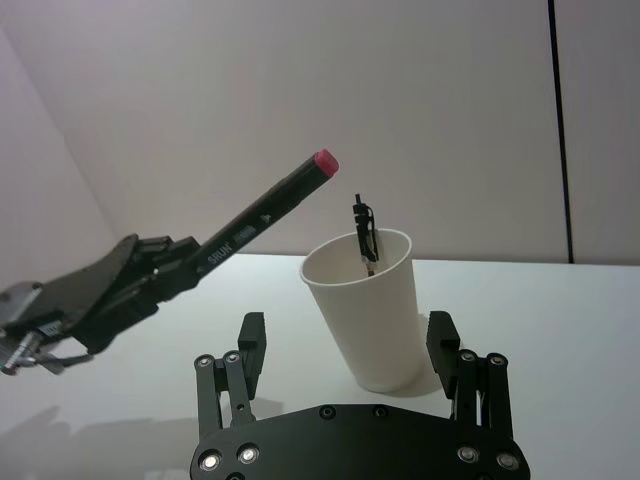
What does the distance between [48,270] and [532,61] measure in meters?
0.957

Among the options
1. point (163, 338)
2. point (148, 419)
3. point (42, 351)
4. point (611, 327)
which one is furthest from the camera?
point (163, 338)

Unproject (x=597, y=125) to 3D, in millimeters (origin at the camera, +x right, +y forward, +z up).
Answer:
(237, 335, 99)

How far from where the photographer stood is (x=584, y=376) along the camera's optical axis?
27.9 centimetres

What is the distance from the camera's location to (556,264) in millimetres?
409

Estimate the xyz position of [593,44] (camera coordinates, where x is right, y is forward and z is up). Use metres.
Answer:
(0.217, 0.311, 0.157)

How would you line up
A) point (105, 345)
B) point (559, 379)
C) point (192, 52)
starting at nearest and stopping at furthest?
1. point (105, 345)
2. point (559, 379)
3. point (192, 52)

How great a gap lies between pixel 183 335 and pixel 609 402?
17.25 inches

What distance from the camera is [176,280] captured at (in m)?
0.238

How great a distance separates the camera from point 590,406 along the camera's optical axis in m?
0.257

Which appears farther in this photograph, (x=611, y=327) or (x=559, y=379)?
(x=611, y=327)

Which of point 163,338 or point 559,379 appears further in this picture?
point 163,338

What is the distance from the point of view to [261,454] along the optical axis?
0.356 ft

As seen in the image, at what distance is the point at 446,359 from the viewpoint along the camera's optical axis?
0.148 m

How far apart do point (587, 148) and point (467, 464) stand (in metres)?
0.343

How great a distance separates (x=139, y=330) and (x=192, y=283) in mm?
363

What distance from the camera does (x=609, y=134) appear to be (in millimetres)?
333

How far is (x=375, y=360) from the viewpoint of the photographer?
0.982 ft

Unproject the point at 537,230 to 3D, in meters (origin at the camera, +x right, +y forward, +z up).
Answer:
(0.224, 0.406, 0.010)

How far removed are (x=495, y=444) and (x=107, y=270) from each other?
24.5cm

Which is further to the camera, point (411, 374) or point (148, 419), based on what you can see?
point (148, 419)

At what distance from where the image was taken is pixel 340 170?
1.664ft

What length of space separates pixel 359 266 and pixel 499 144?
19.0 centimetres
